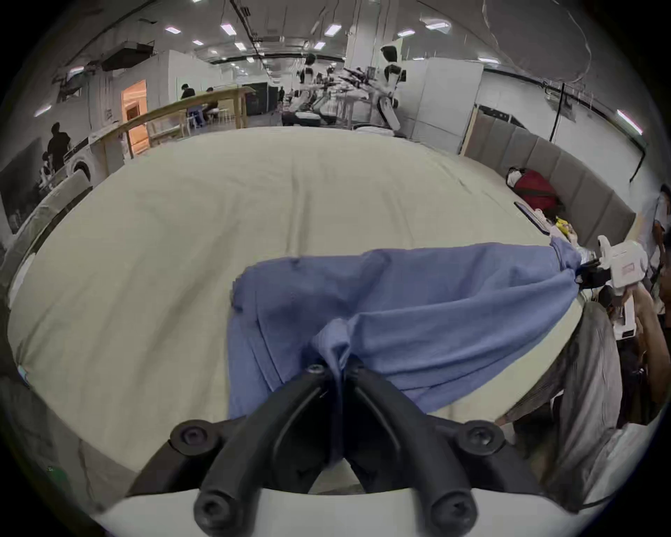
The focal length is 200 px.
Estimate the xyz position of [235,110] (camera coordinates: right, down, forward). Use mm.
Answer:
(-852, -1344, 1187)

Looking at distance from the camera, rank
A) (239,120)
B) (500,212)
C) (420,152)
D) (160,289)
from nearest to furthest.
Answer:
1. (160,289)
2. (500,212)
3. (420,152)
4. (239,120)

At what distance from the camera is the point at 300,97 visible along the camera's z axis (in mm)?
2614

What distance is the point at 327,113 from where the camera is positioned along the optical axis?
3.65 m

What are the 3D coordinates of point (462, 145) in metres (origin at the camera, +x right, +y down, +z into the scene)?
(1.729, -1.691, 2.014)

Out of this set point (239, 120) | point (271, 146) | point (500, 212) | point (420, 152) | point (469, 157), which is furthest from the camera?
point (239, 120)

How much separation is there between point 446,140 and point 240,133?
282.4 centimetres

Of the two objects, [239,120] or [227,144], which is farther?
[239,120]

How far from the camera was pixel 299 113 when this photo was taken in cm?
273.5

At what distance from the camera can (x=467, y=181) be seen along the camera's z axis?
0.49 m

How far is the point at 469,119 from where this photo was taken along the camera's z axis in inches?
67.42

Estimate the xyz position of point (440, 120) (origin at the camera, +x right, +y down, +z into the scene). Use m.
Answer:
(1.540, -2.201, 2.122)

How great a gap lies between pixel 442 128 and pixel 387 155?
277.9 centimetres

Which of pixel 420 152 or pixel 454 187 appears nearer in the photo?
pixel 454 187

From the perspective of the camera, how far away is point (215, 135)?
673mm

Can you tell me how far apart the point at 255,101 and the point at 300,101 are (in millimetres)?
4734

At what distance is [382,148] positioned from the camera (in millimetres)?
578

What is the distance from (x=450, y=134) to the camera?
2095 mm

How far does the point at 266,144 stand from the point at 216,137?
0.39m

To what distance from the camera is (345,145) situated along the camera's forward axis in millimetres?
524

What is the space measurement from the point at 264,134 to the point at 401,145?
552 millimetres

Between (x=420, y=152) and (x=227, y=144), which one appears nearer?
(x=227, y=144)

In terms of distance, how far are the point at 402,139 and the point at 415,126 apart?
255.4 cm
